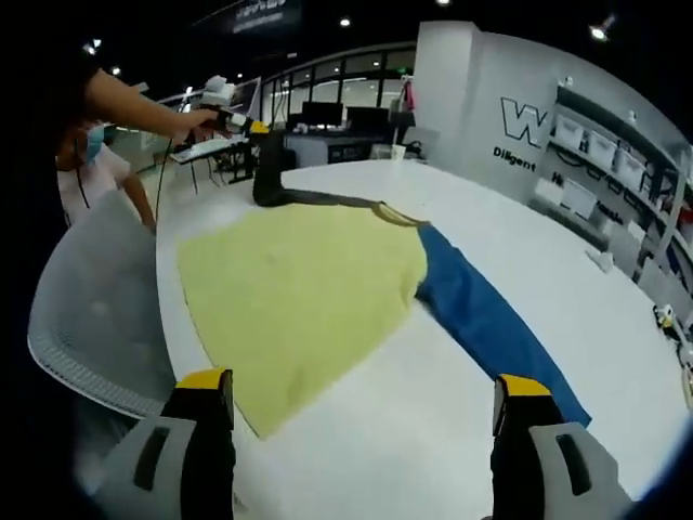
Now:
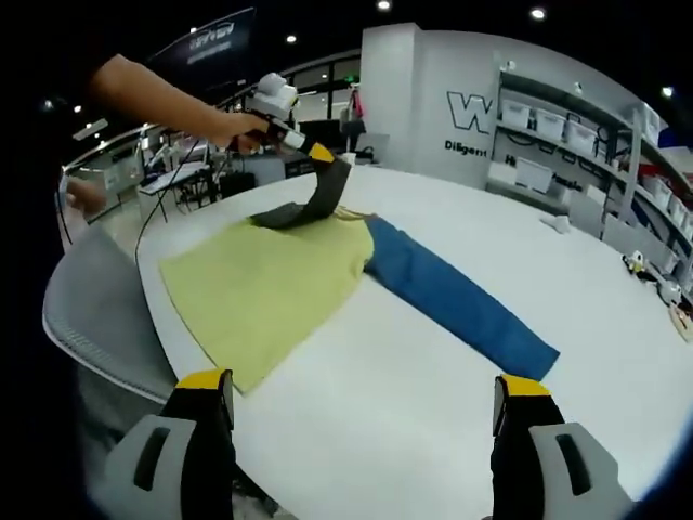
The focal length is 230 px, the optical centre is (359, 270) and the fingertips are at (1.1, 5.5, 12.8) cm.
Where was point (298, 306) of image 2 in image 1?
[335, 330]
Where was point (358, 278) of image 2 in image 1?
[409, 305]
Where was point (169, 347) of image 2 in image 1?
[172, 348]
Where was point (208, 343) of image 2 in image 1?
[221, 360]
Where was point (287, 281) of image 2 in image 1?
[325, 292]
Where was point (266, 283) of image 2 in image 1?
[300, 291]
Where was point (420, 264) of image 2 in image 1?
[475, 294]
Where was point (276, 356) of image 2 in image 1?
[303, 396]
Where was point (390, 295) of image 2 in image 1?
[441, 332]
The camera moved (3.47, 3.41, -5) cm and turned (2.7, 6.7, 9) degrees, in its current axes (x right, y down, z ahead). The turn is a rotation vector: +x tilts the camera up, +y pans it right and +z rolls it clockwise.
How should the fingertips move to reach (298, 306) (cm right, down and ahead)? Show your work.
Match in image 1: (335, 330)
Lens distortion: small
With the camera's turn undone = (335, 330) rotated by (-2.7, -6.7, -9) degrees = (318, 348)
Parallax in y = 348 - 306 = 42 px
Pixels from centre = 348 - 270 = 78 px
Depth = (focal length * move down - pixels from centre * move ahead) / parallax = (230 * 3.41 - 78 * (-5)) / 42 = (784.3 - (-390)) / 42 = 1174.3 / 42 = 28.0 cm
Right of the camera ~ -7.7 cm
Down from the camera ~ 4.4 cm
From the fingertips = (right, down, depth) - fingertips = (-7.7, 4.4, 28.0) - (1.1, 5.5, 12.8) = (-8.8, -1.1, 15.2) cm
Would the fingertips close on that exact spot? no
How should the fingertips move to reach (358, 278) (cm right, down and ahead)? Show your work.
Match in image 1: (409, 305)
Lens distortion: small
With the camera's turn undone = (409, 305) rotated by (-2.7, -6.7, -9) degrees = (387, 309)
Parallax in y = 309 - 278 = 31 px
Pixels from centre = 309 - 270 = 39 px
Depth = (focal length * move down - pixels from centre * move ahead) / parallax = (230 * 3.41 - 39 * (-5)) / 31 = (784.3 - (-195)) / 31 = 979.3 / 31 = 31.6 cm
Right of the camera = (x - centre x) * depth / focal length = (358 - 359) * 31.6 / 230 = -0.1 cm
Down from the camera = (y - centre y) * depth / focal length = (278 - 270) * 31.6 / 230 = 1.1 cm
From the fingertips = (right, down, depth) - fingertips = (-0.1, 1.1, 31.6) - (1.1, 5.5, 12.8) = (-1.2, -4.4, 18.8) cm
Would the fingertips close on that exact spot? no
